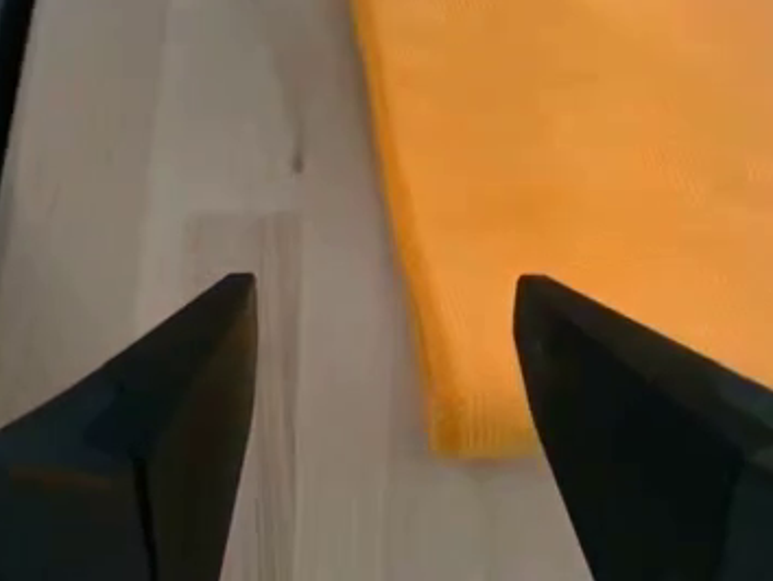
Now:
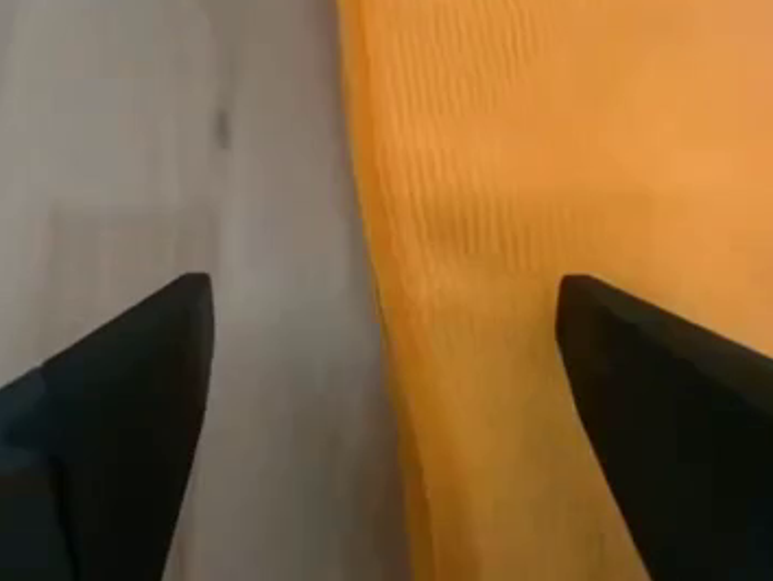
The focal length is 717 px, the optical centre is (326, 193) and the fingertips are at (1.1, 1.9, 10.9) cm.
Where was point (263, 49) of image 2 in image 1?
[319, 106]
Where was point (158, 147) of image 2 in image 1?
[255, 173]
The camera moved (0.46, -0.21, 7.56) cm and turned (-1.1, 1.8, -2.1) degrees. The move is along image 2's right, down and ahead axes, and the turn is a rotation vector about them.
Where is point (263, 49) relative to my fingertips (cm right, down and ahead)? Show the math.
Match in image 1: (319, 106)
Lens distortion: small
Corrected for the turn = (319, 106) rotated by (1.1, -1.8, 2.1) degrees = (300, 91)
Parallax in y = 91 - 49 = 42 px
Pixels from centre = 91 - 193 = -102 px
Depth = (focal length × move down - pixels from centre × move ahead) / parallax = (717 × (-0.21) - (-102) × 7.56) / 42 = (-150.57 - (-771.12)) / 42 = 620.55 / 42 = 14.8 cm
Right of the camera = (x - centre x) × depth / focal length = (263 - 326) × 14.8 / 717 = -1.3 cm
Down from the camera = (y - centre y) × depth / focal length = (49 - 193) × 14.8 / 717 = -3.0 cm
From the fingertips = (right, down, depth) - fingertips = (-1.3, -3.0, 14.8) - (1.1, 1.9, 10.9) = (-2.4, -4.9, 3.9) cm
Between the fingers? no
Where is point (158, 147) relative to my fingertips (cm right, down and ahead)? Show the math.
Match in image 1: (255, 173)
Lens distortion: small
Corrected for the turn = (255, 173) rotated by (1.1, -1.8, 2.1) degrees = (233, 156)
Parallax in x = 233 - 158 = 75 px
Pixels from centre = 233 - 326 = -93 px
Depth = (focal length × move right - pixels from centre × move ahead) / parallax = (717 × 0.46 - (-93) × 7.56) / 75 = (329.82 - (-703.08)) / 75 = 1032.9 / 75 = 13.8 cm
Right of the camera = (x - centre x) × depth / focal length = (158 - 326) × 13.8 / 717 = -3.2 cm
Down from the camera = (y - centre y) × depth / focal length = (147 - 193) × 13.8 / 717 = -0.9 cm
From the fingertips = (right, down, depth) - fingertips = (-3.2, -0.9, 13.8) - (1.1, 1.9, 10.9) = (-4.3, -2.8, 2.9) cm
Between the fingers? no
